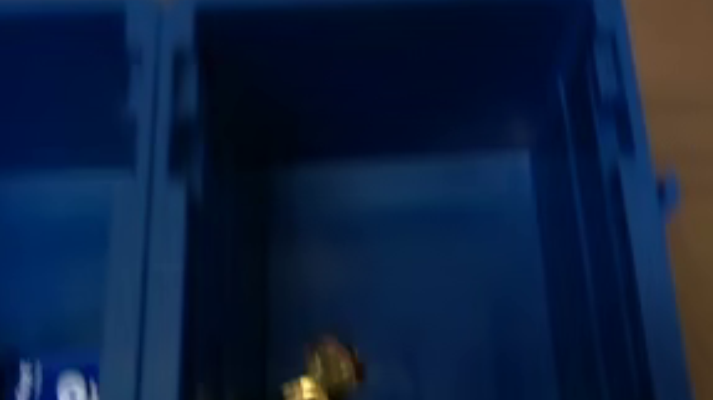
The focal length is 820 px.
Where along the depth axis is the surface at (x=508, y=172), counting from the camera? Measure in m. Digits only.
Answer:
0.245
Who's farther from the camera here, the surface at (x=460, y=351) or the surface at (x=239, y=398)?
Answer:
surface at (x=460, y=351)
If I'm looking through this camera, how far away is the surface at (x=542, y=58)? Measure in m. Digits only.
Answer:
0.200
So how far away from us is the surface at (x=413, y=31) in this picture? Measure in m. Digits only.
Answer:
0.189
